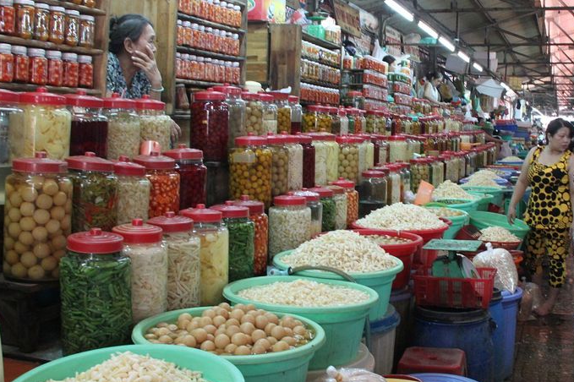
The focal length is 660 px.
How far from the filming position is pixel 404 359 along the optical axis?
2.82 m

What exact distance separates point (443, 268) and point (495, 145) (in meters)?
9.85

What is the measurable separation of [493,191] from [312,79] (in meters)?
2.19

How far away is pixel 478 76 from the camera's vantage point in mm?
19174

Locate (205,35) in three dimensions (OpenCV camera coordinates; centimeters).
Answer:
(-67, -129, 544)

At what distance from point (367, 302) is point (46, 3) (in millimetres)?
2751

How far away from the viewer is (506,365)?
154 inches

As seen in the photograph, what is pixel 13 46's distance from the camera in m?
3.64

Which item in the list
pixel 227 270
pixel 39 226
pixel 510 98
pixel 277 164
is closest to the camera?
pixel 39 226

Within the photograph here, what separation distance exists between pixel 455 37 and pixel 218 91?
442 inches

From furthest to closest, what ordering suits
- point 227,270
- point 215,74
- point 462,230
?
point 215,74 > point 462,230 > point 227,270

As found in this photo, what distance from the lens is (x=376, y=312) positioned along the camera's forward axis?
2.60m

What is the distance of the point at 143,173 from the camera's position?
2.25m

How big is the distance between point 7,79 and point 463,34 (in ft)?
48.8

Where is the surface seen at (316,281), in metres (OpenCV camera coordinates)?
(0.11, 0.33, 2.38)

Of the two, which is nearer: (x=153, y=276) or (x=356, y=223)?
(x=153, y=276)

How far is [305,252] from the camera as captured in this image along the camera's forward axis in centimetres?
268

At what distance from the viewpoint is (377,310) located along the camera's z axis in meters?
2.61

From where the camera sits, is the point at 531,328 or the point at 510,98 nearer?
the point at 531,328

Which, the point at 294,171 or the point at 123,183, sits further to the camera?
the point at 294,171

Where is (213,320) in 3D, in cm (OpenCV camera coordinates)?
(-21, 37, 188)

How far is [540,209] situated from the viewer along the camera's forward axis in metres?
5.24

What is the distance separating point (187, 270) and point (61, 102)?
69cm
